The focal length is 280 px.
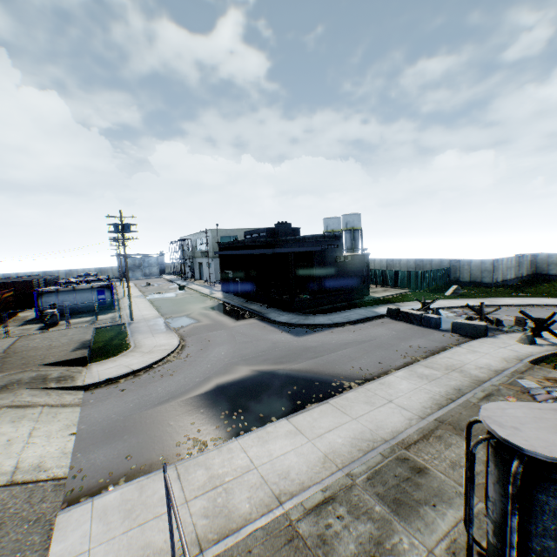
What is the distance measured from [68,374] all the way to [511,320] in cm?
2846

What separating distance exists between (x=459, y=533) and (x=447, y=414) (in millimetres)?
4446

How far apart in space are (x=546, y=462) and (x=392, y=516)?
3.63 metres

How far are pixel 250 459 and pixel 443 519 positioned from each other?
15.6ft

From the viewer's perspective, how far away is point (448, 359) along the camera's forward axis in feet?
45.4

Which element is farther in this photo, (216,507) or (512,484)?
(216,507)

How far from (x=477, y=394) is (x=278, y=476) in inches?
328

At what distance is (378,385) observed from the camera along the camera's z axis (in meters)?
11.6

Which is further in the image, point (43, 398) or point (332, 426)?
point (43, 398)

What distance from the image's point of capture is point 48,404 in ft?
36.8

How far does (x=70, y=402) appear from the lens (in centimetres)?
1170

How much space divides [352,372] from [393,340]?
558cm

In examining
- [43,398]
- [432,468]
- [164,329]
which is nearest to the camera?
[432,468]

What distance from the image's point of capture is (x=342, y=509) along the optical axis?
20.6 feet

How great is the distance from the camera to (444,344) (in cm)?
1650

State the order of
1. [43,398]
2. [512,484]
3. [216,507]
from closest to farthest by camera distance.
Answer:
1. [512,484]
2. [216,507]
3. [43,398]

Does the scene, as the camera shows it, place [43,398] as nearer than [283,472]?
No

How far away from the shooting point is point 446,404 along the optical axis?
398 inches

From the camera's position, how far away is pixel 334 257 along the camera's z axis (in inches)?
1152

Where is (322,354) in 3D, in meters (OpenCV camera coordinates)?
(2.50, 4.33, 15.84)

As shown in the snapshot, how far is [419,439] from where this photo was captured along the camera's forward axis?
27.6 feet

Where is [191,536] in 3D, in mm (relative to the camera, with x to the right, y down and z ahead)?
(-1837, 5418, 5848)

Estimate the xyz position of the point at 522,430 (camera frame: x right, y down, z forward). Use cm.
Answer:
(375, 233, 428)
